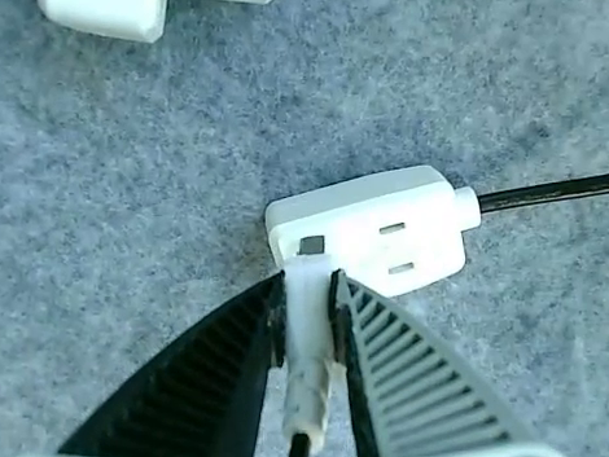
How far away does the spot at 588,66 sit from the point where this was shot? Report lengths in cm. Around 15.3 centimetres
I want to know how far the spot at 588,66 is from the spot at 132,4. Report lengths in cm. Around 11.6 centimetres
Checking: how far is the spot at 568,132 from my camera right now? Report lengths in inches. Around 6.3 inches
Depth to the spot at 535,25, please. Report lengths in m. Around 0.148 metres
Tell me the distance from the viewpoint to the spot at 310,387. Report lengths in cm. Around 11.9 centimetres
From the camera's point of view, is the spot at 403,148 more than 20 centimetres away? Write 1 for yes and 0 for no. 0
